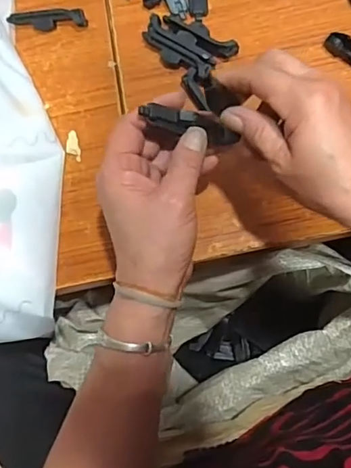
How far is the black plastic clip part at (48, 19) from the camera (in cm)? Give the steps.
Edges: (10, 23), (85, 15)
Real span ≈ 7.3 cm
Apparent span = √((85 - 10)² + (23 - 15)²) = 75 px
Focal length ≈ 480 px
Depth = focal length × real span / apparent span = 480 × 7.3 / 75 = 46.7 cm
